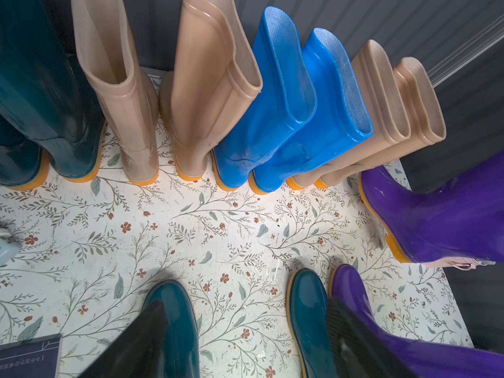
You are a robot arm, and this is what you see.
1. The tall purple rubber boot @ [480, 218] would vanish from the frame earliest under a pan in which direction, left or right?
left
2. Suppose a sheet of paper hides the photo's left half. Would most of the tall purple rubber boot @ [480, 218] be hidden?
no
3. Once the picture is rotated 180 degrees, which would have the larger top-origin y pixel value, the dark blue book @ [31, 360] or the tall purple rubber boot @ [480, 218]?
the tall purple rubber boot
